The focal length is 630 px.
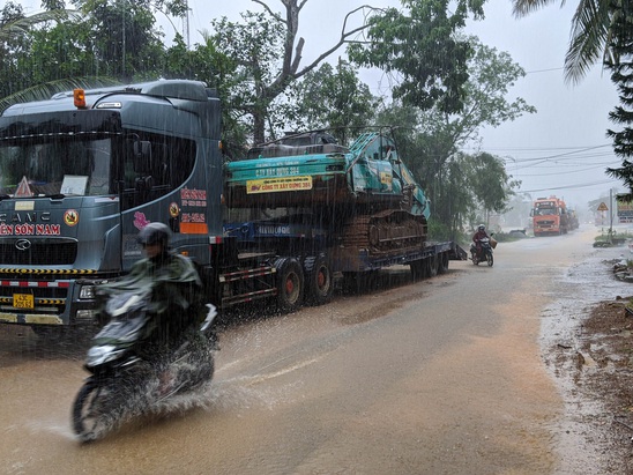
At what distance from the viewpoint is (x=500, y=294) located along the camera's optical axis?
1352cm

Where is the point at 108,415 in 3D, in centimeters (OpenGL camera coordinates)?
(-160, -137, -492)

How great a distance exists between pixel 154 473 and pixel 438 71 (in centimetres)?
1748

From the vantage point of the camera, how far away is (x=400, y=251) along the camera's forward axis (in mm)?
15481

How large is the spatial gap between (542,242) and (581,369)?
40081 mm

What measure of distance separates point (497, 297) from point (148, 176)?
7822 mm

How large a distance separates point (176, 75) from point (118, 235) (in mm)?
8153

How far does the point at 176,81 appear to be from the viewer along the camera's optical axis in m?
9.33

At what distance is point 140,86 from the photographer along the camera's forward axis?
902 centimetres

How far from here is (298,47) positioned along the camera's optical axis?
808 inches

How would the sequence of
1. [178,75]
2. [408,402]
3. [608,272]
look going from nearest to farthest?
[408,402]
[178,75]
[608,272]

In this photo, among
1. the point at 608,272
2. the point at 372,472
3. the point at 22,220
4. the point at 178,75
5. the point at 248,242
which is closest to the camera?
the point at 372,472

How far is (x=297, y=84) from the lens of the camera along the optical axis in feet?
65.7

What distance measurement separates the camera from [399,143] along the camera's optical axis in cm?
2567

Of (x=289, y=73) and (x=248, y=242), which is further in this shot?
(x=289, y=73)

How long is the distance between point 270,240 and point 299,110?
8071mm

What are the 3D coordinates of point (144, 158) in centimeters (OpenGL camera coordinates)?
(-213, 98, -794)

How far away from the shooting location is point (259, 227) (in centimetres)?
1211

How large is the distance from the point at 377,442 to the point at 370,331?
459cm

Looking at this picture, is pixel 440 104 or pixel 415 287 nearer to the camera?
pixel 415 287

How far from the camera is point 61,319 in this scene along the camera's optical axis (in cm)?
758

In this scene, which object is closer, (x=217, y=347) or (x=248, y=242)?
(x=217, y=347)

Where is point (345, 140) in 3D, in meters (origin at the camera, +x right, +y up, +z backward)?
(0.93, 3.06, -19.95)
